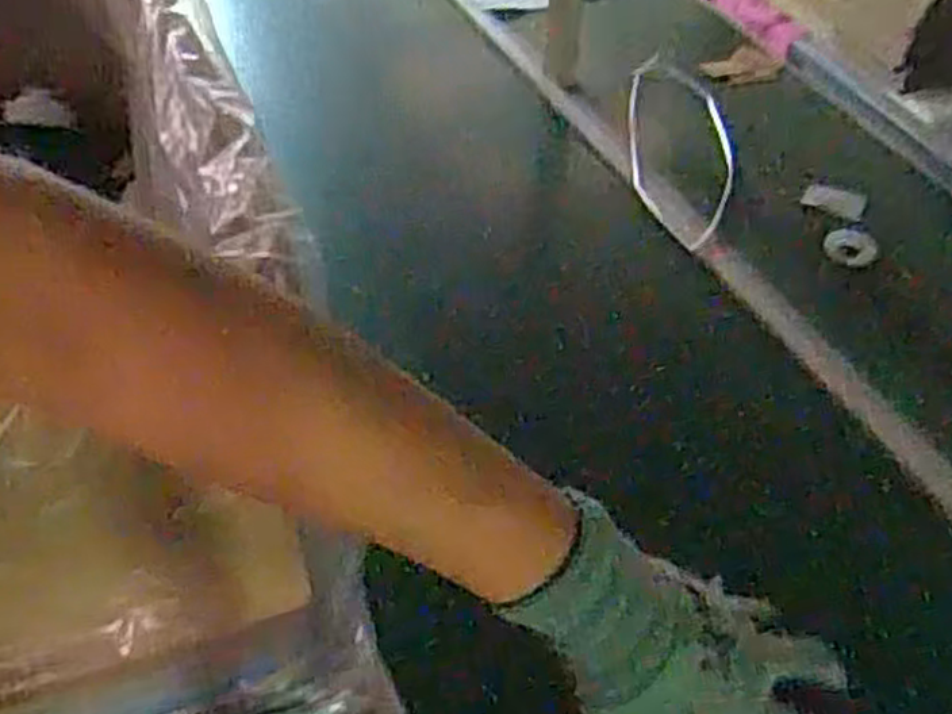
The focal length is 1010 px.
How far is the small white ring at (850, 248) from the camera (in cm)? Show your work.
Edge pixels: (822, 248), (878, 248)
Actual size ≈ 6.6 cm
Size in pixels = 878 − 822 = 56 px
Distance = focal length × actual size ÷ size in pixels = 1010 × 6.6 ÷ 56 = 119.0 cm
